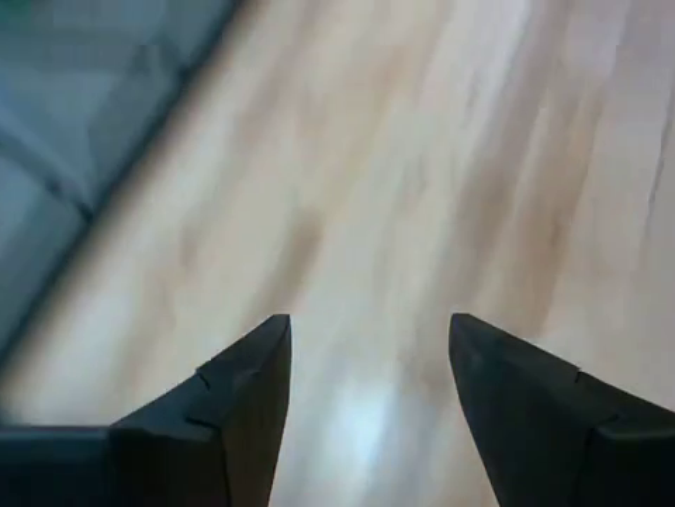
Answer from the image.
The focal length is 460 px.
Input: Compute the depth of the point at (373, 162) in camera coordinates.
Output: 381 millimetres
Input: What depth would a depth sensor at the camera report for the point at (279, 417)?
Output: 90 millimetres
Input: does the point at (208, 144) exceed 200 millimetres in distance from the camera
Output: Yes
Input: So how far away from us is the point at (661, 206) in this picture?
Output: 310 millimetres
